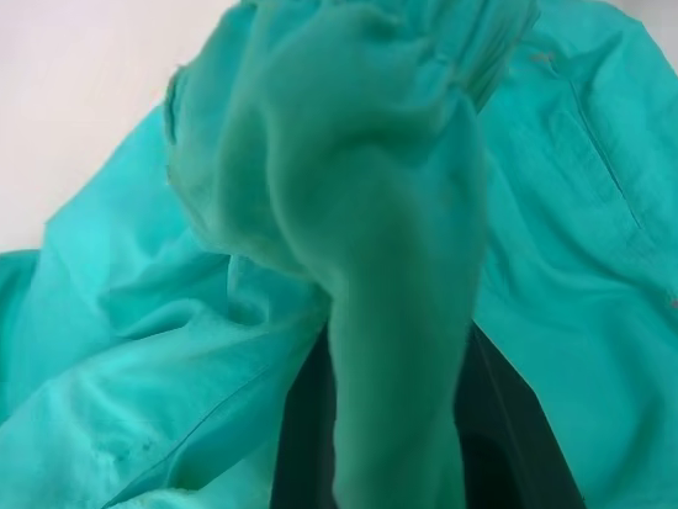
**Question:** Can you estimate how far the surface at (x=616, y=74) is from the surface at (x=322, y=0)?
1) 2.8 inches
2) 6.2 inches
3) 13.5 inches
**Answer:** 2)

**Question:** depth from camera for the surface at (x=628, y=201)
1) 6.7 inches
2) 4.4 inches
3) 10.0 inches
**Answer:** 1)

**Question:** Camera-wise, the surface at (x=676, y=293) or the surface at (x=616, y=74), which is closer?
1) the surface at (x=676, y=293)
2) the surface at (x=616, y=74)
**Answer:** 1)

